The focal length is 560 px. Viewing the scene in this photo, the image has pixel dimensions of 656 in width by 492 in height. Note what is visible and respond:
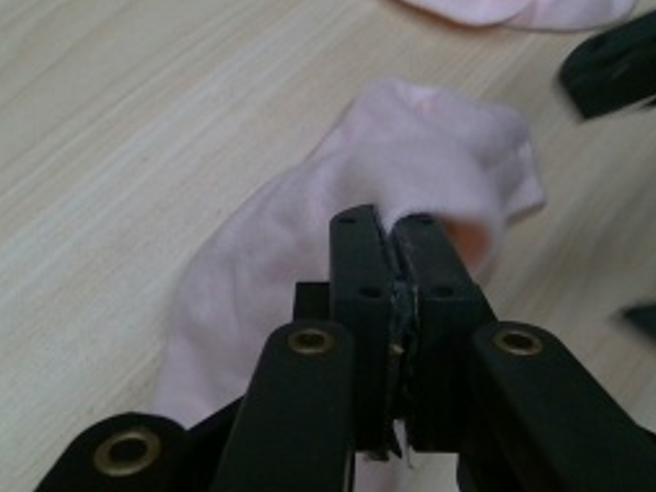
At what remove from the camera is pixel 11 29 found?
7.59 inches

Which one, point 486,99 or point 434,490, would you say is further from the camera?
point 486,99

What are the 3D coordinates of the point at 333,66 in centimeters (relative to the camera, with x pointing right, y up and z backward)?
(0.2, 6.4, -19.7)

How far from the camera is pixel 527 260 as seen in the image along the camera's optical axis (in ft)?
0.575

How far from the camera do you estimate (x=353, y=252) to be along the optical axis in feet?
0.307

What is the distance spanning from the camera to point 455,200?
12.0 cm

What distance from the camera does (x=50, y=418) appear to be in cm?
14.9

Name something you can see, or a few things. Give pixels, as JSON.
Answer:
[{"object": "pale pink sock", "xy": [405, 154]}]

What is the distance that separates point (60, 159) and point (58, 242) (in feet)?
0.093

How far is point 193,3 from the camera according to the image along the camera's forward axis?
7.99 inches

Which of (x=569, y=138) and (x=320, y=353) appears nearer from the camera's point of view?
(x=320, y=353)

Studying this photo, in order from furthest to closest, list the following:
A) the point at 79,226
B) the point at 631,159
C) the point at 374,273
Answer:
the point at 631,159, the point at 79,226, the point at 374,273

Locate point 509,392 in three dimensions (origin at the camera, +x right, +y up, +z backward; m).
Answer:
(0.020, -0.016, -0.063)

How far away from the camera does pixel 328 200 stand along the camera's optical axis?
137 millimetres

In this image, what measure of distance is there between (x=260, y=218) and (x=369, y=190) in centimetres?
3.8

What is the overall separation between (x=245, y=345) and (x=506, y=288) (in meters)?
0.081

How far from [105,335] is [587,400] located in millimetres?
132

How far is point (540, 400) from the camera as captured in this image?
62mm
